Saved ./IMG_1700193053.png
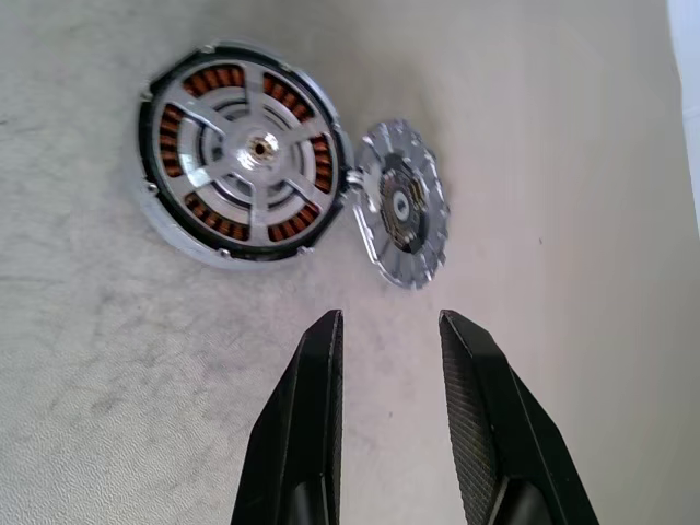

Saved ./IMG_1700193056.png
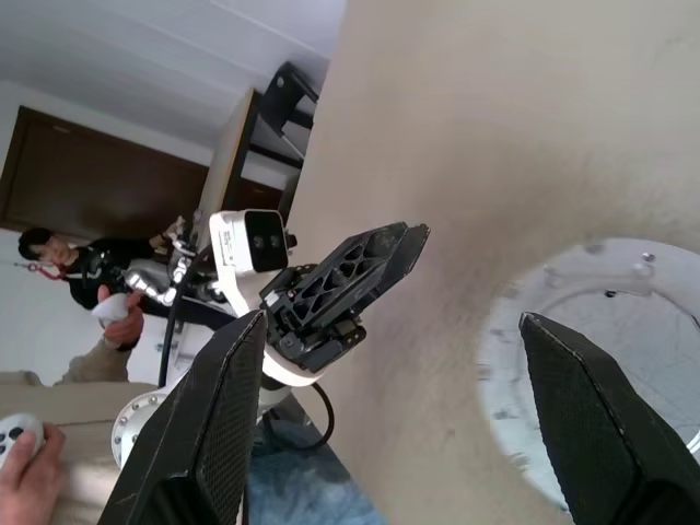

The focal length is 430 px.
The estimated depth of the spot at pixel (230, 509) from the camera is 7.0 cm.
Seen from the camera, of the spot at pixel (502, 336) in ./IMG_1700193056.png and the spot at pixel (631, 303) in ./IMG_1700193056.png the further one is the spot at pixel (502, 336) in ./IMG_1700193056.png.
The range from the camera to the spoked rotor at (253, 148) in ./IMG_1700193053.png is 16.7 cm.
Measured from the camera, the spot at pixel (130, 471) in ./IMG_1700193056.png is 6.2 cm away.
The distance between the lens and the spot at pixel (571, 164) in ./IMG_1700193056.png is 20.8 cm.
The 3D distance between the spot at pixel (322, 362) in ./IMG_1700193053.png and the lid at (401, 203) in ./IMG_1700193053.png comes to 16.6 cm.
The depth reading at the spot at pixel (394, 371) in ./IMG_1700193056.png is 30.9 cm.
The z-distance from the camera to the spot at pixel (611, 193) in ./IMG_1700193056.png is 18.3 cm.
